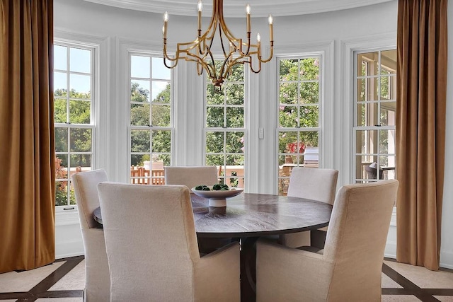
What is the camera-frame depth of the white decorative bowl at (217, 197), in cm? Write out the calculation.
Opposite edges: (191, 190), (243, 190)
Physical size across the view ~ 34.4 cm
Size in the image = 243 - 191 = 52 px
Focal length ~ 390 px
Depth = focal length * physical size / size in the image = 390 * 34.4 / 52 = 258.0 cm
